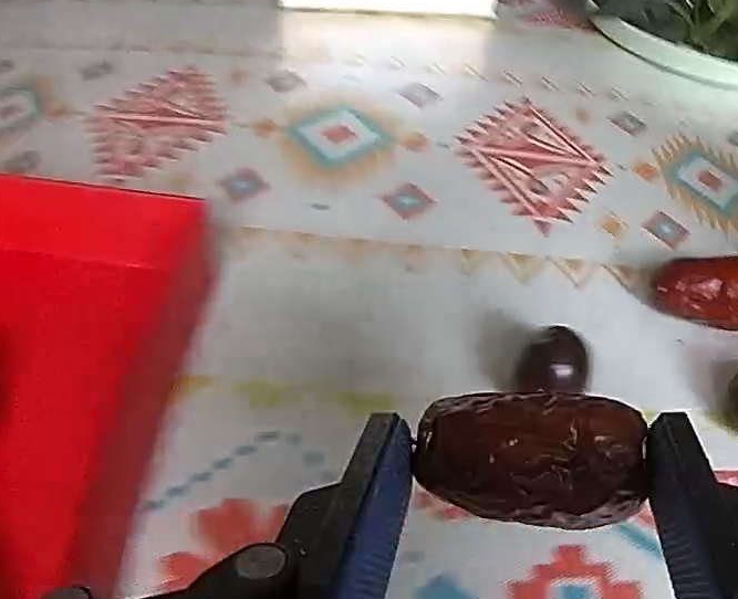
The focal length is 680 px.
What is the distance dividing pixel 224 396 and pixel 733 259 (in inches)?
7.27

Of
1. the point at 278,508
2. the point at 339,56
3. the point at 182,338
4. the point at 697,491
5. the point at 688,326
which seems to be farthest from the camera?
the point at 339,56

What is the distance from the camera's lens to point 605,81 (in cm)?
36.8

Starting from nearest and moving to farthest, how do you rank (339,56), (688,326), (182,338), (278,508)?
1. (278,508)
2. (182,338)
3. (688,326)
4. (339,56)

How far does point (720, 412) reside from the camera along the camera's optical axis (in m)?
0.209

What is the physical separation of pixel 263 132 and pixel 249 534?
19.3 cm

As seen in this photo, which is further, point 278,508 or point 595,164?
point 595,164

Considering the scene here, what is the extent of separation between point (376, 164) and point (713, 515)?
0.240 m

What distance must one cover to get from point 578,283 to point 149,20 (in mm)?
314

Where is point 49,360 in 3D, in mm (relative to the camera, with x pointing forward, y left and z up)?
(212, 109, -22)

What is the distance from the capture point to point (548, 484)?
0.109 meters

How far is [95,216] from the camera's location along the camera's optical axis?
22.7cm

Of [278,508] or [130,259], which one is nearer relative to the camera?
[278,508]

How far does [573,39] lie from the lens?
0.408m

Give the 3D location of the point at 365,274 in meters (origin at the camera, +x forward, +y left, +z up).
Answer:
(0.250, 0.001, 0.009)

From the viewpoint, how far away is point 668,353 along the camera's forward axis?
8.95 inches

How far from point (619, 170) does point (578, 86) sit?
0.082 meters

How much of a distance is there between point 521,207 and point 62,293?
7.42 inches

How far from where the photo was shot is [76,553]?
139mm

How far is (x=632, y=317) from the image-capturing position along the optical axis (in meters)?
0.240

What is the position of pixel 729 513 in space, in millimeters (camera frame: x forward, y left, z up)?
(78, -46, -29)

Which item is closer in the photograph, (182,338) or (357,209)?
(182,338)

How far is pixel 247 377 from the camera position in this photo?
0.216 metres
